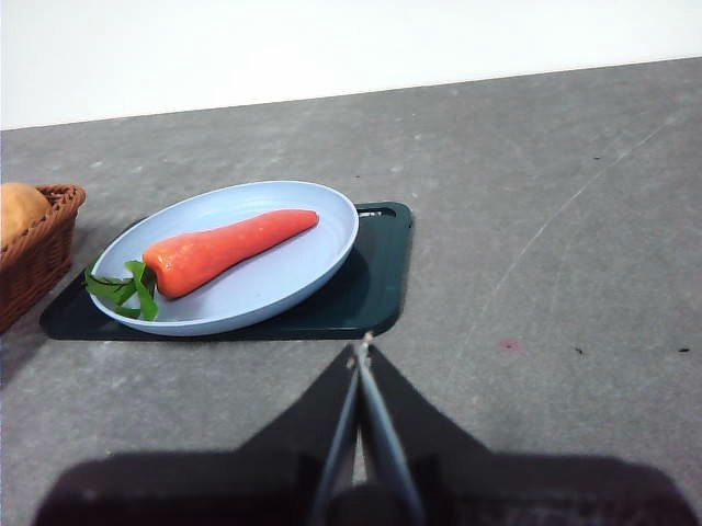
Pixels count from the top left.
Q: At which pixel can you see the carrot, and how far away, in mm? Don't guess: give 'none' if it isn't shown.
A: x=224, y=249, 360 mm
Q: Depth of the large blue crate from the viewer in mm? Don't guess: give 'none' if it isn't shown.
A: none
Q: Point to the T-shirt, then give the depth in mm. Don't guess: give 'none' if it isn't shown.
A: none
